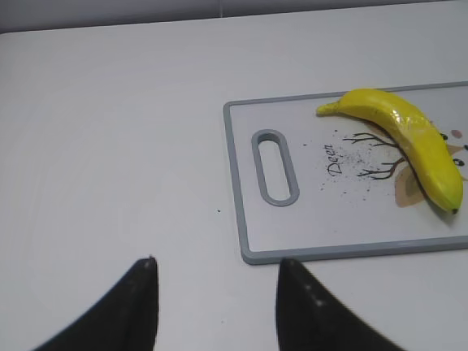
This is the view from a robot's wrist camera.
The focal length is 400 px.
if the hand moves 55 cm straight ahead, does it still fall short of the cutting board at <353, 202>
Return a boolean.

false

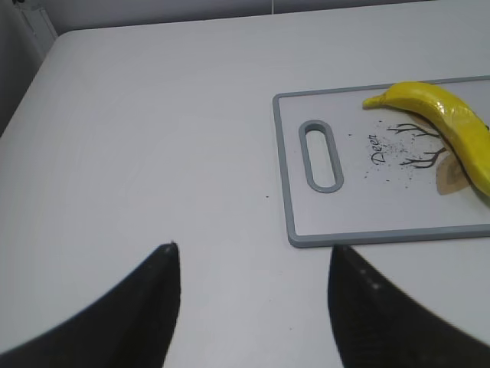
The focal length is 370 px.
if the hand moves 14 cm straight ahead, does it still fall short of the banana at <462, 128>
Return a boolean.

true

